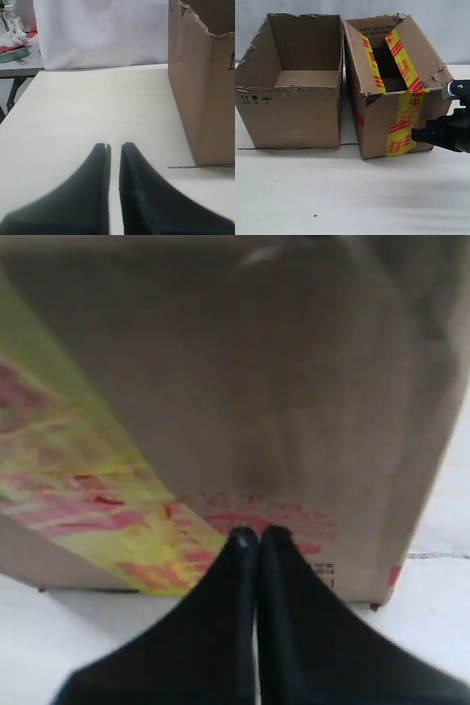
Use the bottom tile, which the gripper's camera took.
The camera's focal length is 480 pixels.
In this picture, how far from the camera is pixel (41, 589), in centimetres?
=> 26.2 centimetres.
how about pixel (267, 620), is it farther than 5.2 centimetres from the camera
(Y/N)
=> Y.
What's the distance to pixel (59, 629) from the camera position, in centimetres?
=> 25.3 centimetres.
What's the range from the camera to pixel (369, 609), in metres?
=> 0.232 metres.
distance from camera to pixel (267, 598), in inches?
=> 3.6 inches.
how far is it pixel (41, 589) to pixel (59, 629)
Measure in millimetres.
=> 24 millimetres.
